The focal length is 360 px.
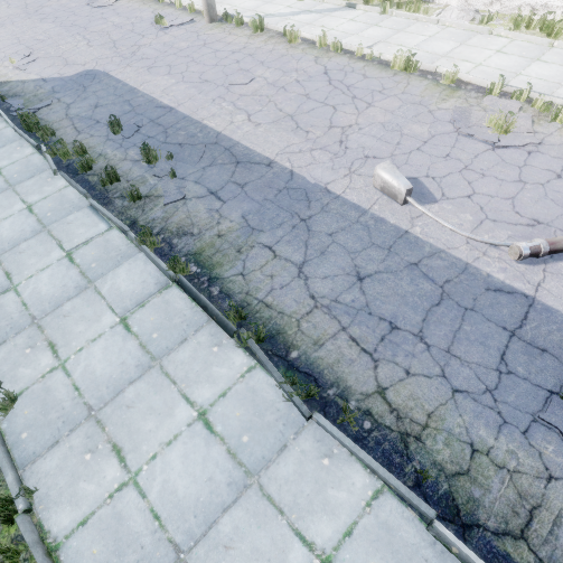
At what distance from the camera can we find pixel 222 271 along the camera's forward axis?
5.86 meters

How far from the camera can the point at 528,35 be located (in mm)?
10572

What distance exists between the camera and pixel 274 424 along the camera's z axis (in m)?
4.37

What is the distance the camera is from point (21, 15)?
15.6 meters

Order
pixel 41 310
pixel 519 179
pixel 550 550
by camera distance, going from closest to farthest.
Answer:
pixel 550 550 → pixel 41 310 → pixel 519 179

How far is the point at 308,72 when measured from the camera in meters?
10.3

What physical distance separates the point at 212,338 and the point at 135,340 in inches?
44.6

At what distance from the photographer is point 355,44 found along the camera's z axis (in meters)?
11.1

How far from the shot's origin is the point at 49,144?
8540mm

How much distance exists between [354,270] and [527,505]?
134 inches

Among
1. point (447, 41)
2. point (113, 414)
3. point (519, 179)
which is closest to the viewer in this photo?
point (113, 414)

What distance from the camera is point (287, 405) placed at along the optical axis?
4.51m

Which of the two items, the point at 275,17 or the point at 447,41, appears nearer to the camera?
the point at 447,41

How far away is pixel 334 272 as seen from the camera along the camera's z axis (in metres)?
5.79

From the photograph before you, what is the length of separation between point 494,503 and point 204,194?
638 cm

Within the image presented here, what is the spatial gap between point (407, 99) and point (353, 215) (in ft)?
14.7

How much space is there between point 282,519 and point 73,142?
927 centimetres

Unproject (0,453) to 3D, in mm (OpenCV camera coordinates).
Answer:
(-3383, 2069, 4048)

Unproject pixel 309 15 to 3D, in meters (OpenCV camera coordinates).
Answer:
(0.96, -9.75, 13.14)

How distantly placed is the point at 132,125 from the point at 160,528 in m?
8.73

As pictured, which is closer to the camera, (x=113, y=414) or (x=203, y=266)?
(x=113, y=414)

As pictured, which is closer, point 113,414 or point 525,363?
point 113,414

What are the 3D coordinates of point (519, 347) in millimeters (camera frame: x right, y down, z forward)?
(3066, 855, 4939)
